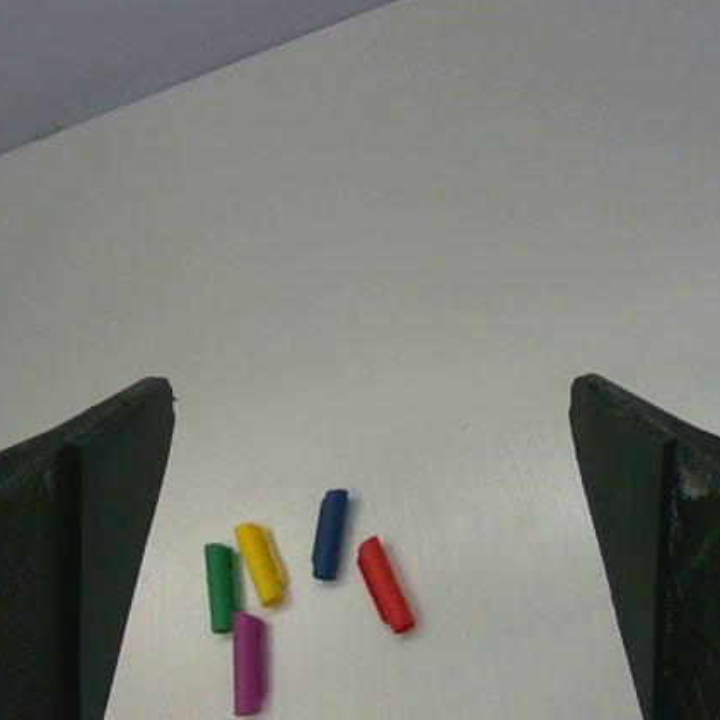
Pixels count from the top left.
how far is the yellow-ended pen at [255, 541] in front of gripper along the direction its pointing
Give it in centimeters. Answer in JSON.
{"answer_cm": 3.8}
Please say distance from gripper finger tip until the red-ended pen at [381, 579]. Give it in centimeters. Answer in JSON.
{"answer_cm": 17.7}
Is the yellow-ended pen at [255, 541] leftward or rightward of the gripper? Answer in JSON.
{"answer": "left"}
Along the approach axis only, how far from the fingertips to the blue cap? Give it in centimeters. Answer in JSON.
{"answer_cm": 5.1}
